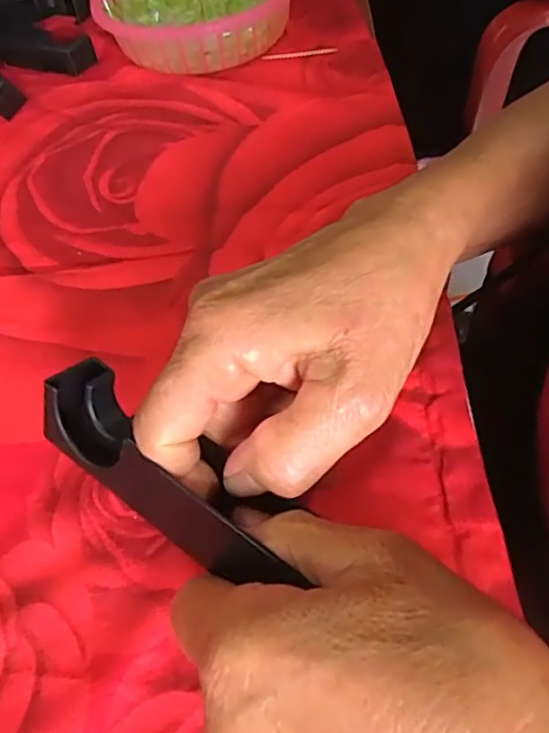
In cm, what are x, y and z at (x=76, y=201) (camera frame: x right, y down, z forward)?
(-12.9, -10.8, 39.2)

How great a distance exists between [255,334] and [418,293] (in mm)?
58

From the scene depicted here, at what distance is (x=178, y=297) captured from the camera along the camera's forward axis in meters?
0.337

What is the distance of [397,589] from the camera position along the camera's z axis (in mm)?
164

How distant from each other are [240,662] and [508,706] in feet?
0.203

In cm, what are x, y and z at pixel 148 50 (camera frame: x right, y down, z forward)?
(-9.8, -24.3, 44.8)

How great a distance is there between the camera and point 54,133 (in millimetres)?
443

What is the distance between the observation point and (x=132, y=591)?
0.246 meters

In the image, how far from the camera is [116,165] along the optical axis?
413 mm

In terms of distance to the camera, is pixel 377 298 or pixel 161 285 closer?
pixel 377 298

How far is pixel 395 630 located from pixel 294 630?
2.5cm

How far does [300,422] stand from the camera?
0.636ft

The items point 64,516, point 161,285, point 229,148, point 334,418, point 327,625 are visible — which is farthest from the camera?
point 229,148

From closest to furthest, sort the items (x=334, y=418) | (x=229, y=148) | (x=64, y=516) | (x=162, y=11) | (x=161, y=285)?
(x=334, y=418)
(x=64, y=516)
(x=161, y=285)
(x=229, y=148)
(x=162, y=11)

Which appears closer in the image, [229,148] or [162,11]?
[229,148]

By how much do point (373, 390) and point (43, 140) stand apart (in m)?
0.359

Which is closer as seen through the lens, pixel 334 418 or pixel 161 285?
pixel 334 418

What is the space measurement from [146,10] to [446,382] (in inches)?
15.13

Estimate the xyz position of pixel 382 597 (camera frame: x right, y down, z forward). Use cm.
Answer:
(2.8, 5.8, 16.3)

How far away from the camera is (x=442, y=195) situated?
0.734ft

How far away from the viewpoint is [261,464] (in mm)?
196

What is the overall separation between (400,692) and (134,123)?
16.05 inches

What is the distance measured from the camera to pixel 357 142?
39.7 centimetres
